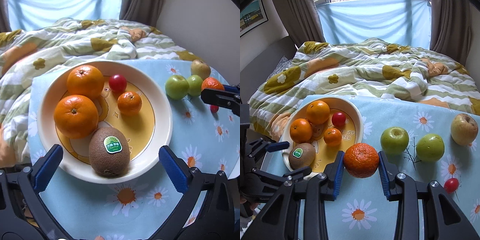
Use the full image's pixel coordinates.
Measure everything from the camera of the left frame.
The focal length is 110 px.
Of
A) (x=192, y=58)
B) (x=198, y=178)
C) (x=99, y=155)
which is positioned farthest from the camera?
(x=192, y=58)

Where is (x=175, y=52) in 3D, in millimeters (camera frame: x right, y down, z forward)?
(391, -451, 611)

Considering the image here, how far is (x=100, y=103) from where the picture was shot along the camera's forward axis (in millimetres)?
184

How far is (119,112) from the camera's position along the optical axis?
0.598 feet

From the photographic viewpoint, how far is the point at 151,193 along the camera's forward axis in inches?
5.62

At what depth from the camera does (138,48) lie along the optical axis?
640mm

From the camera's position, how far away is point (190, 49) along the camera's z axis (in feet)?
2.559

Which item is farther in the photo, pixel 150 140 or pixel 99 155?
pixel 150 140

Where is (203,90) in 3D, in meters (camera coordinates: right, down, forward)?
(0.098, -0.031, 0.103)

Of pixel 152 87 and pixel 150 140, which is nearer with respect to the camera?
pixel 150 140

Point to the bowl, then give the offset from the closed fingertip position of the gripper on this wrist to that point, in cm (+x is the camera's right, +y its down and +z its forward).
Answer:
[164,103], offset (8.3, -5.2, 4.2)

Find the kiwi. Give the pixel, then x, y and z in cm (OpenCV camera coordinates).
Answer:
[109,151], at (-1.1, 3.2, 11.4)

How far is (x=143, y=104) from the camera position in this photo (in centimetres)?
19.7

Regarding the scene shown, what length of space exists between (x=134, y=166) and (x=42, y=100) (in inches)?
6.16

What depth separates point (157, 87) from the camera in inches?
7.24

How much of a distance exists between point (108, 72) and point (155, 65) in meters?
0.150

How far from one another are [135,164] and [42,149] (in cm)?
13.7

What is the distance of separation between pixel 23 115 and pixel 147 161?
0.405m

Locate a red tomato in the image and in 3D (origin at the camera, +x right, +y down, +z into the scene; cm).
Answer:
[117, 83], at (-0.3, -6.0, 17.9)

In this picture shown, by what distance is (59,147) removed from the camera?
0.322 ft
